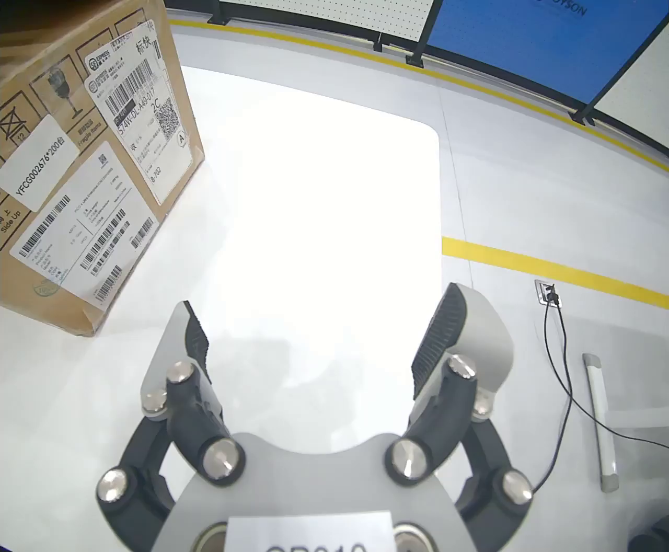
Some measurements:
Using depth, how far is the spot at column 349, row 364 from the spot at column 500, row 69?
104.2 inches
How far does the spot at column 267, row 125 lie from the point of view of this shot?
13.7 inches
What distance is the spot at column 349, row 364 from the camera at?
8.9 inches
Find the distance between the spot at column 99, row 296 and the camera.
8.0 inches
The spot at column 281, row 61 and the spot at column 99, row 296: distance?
81.8 inches
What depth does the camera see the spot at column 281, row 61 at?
64.5 inches
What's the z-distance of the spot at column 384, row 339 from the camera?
9.4 inches
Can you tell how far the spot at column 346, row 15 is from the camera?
64.8 inches
